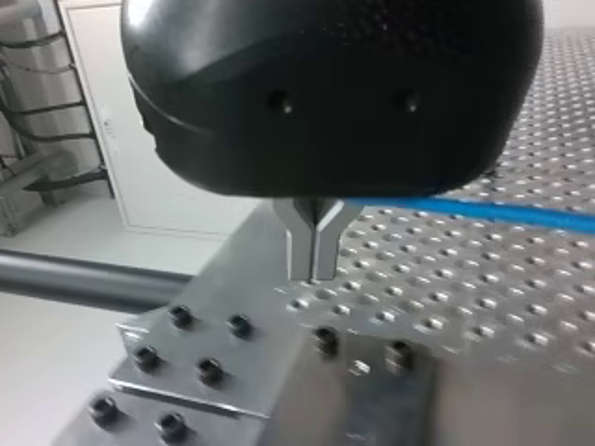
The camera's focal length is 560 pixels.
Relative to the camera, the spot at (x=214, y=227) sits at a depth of 1694 millimeters.
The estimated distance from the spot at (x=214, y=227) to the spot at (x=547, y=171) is 1385 millimeters.
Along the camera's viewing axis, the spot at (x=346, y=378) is 212 millimeters out.
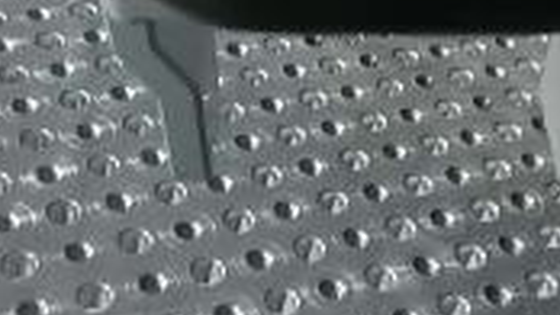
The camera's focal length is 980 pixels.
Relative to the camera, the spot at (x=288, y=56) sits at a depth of 317 millimeters.
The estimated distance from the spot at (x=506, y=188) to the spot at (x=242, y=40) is 97 millimeters.
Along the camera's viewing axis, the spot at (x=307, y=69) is 313 millimeters out.
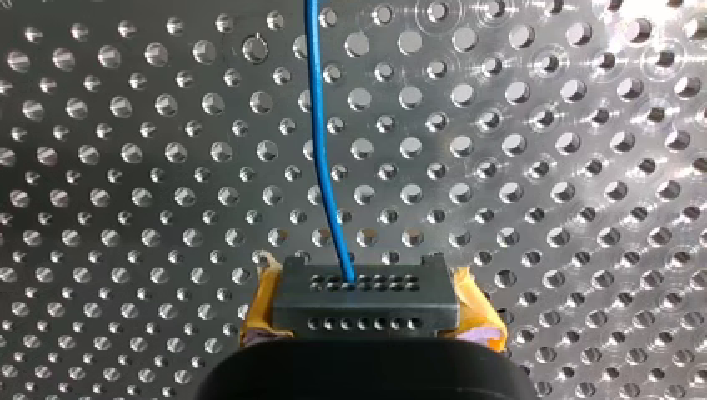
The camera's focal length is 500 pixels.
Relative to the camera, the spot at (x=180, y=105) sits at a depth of 206 millimeters.
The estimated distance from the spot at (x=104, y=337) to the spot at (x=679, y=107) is 281 millimeters.
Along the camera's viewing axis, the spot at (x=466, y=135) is 199 millimeters out.
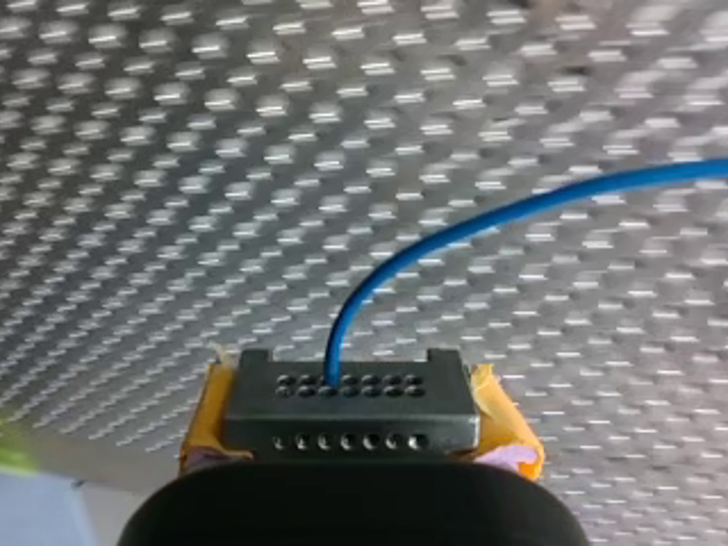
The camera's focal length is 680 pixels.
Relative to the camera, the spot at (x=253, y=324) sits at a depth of 330 millimeters.
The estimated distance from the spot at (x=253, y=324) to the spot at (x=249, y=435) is 221 millimeters.
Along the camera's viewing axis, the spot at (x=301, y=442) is 114 millimeters out.
